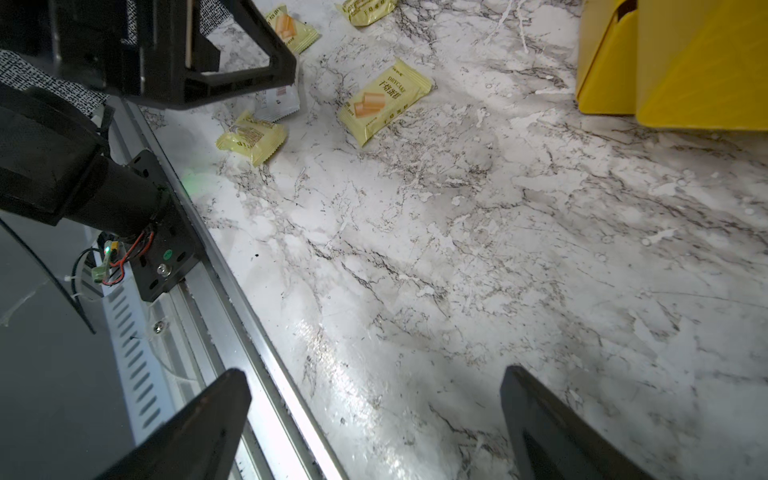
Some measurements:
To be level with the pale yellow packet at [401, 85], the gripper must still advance 0.235m.
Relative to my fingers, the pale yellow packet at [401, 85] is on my right.
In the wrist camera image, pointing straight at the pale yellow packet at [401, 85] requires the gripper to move up.
